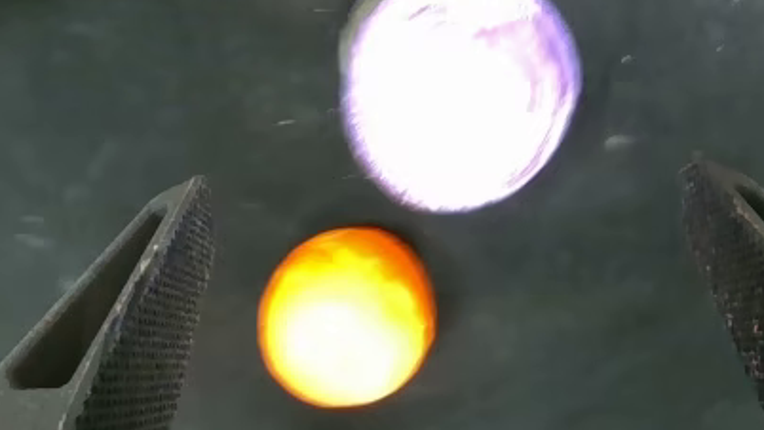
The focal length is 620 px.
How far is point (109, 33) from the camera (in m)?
0.250
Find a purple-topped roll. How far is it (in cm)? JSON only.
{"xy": [460, 69], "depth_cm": 15.8}
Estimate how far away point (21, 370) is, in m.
0.078
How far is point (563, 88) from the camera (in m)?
0.163
